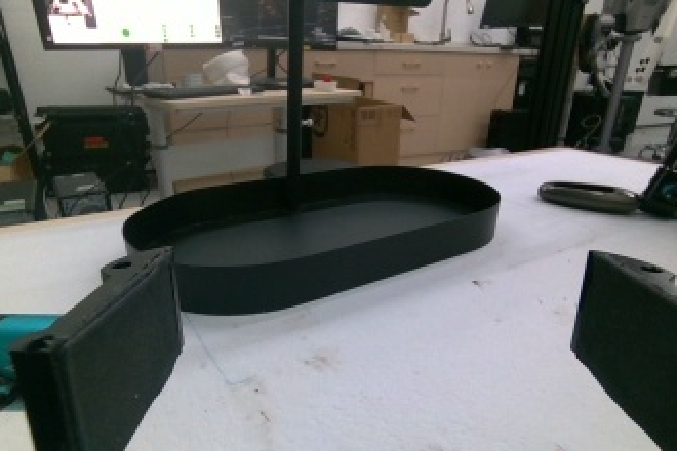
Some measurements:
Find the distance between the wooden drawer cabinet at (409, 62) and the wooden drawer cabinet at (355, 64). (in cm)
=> 40.5 cm
